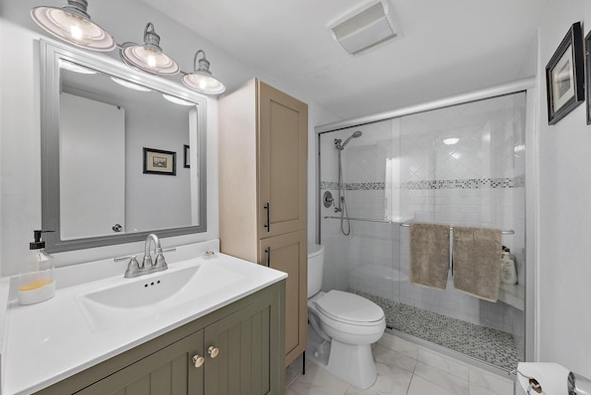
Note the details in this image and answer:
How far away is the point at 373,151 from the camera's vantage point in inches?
93.0

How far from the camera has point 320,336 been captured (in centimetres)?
188

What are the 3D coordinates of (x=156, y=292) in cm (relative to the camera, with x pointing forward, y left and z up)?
(108, 63, -43)

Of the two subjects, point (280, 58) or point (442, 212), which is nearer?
point (280, 58)

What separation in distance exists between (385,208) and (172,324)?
2047 mm

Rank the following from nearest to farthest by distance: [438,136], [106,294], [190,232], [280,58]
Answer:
[106,294] < [190,232] < [280,58] < [438,136]

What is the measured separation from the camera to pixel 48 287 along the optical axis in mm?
855

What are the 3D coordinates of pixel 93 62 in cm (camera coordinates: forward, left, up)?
(104, 88, 59)

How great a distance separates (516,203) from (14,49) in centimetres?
286

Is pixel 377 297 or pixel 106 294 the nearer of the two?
pixel 106 294

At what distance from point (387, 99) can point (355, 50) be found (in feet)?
3.30

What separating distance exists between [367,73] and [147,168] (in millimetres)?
1673

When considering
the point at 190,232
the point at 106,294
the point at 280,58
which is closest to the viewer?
the point at 106,294

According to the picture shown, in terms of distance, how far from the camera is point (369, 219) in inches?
94.6

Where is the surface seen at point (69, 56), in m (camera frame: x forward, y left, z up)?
(0.98, 0.93, 0.58)

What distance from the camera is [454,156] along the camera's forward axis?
2068 millimetres

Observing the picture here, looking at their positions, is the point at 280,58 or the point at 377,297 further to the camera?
the point at 377,297

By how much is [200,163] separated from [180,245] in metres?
0.48

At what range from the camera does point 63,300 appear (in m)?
0.85

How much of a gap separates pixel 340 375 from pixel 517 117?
2156 mm

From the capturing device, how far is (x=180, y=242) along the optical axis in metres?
1.35

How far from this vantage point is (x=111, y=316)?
89cm

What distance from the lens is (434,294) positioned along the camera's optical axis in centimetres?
224
